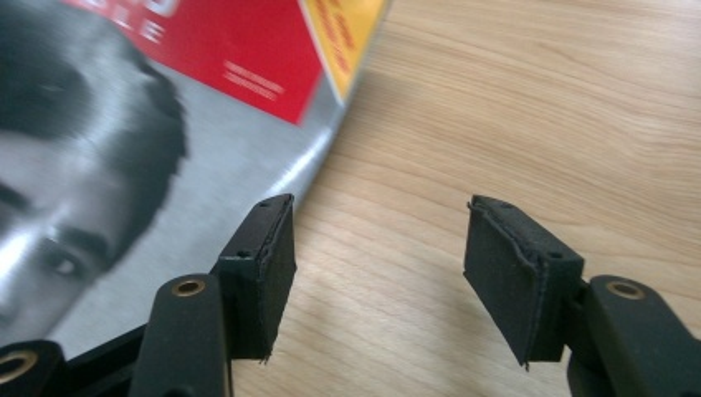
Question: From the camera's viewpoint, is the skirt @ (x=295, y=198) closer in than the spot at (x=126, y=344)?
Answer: I can't spot any skirt.

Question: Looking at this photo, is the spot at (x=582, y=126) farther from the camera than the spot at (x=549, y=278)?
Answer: Yes.

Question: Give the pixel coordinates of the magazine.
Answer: (x=164, y=166)

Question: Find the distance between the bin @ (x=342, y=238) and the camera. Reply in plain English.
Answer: The camera can't see the bin from here.

